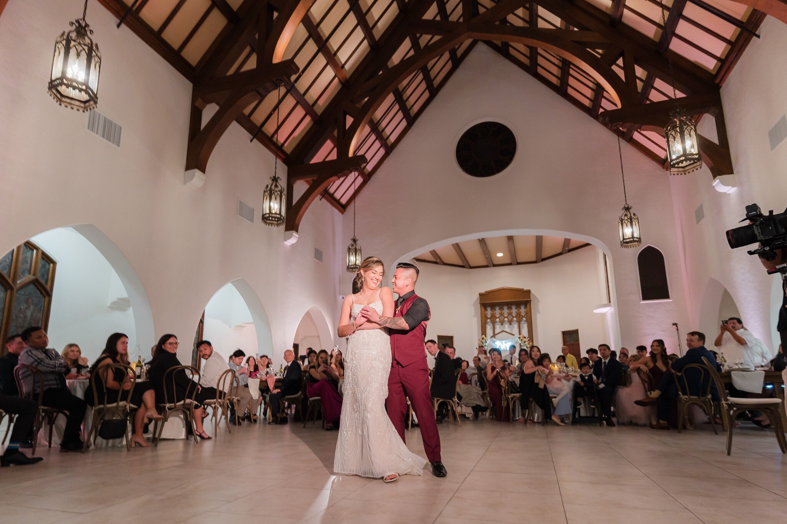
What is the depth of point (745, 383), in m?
4.926
